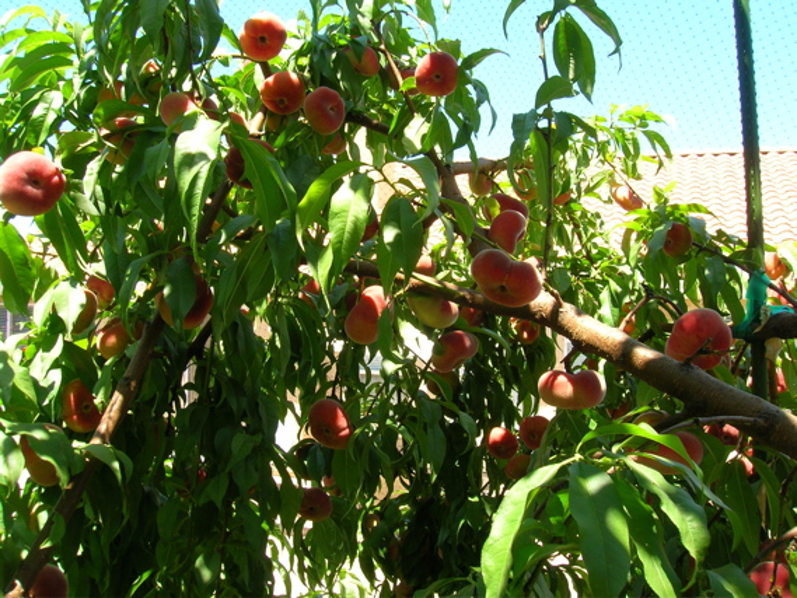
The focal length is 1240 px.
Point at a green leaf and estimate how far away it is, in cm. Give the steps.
Location: (196, 168)
Edge pixels: (191, 237), (202, 119)
Apparent size = sqrt((202 - 191)^2 + (237 - 119)^2) = 119 px
Real size ≈ 10.4 cm
Distance from the camera = focal length * real size / apparent size = 1240 * 10.4 / 119 = 108.4 cm
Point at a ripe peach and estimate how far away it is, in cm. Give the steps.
Location: (673, 455)
Edge pixels: (638, 462), (702, 444)
Apparent size = sqrt((702 - 638)^2 + (462 - 444)^2) = 66 px
Real size ≈ 6.7 cm
Distance from the camera = focal length * real size / apparent size = 1240 * 6.7 / 66 = 125.9 cm
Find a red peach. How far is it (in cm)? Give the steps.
Location: (506, 277)
Edge pixels: (472, 262), (538, 294)
Apparent size = sqrt((538 - 472)^2 + (294 - 262)^2) = 73 px
Real size ≈ 7.6 cm
Distance from the camera = focal length * real size / apparent size = 1240 * 7.6 / 73 = 129.1 cm
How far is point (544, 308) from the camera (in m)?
1.32
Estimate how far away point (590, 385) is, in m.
1.39
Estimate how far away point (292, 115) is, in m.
1.46
